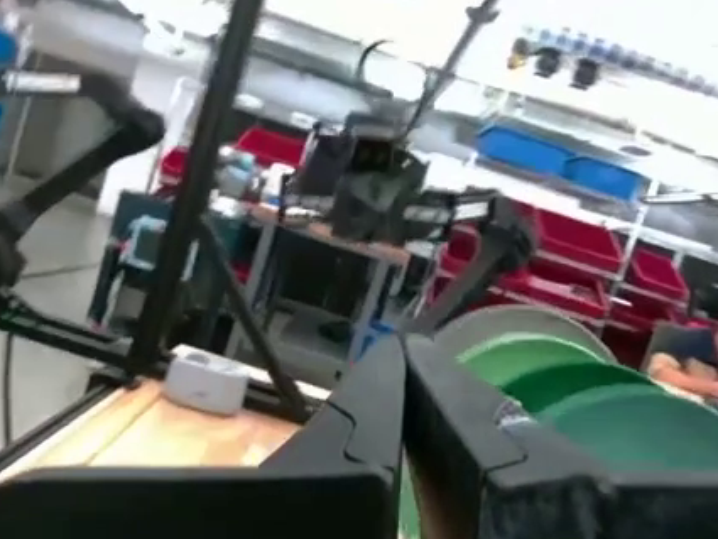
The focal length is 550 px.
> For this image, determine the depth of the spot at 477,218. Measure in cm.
approximately 80.4 centimetres
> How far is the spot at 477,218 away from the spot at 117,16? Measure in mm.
approximately 4786 millimetres
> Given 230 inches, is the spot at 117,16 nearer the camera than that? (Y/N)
Y
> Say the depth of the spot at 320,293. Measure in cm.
approximately 362.8 centimetres
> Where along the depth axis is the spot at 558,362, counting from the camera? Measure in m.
approximately 0.397 metres
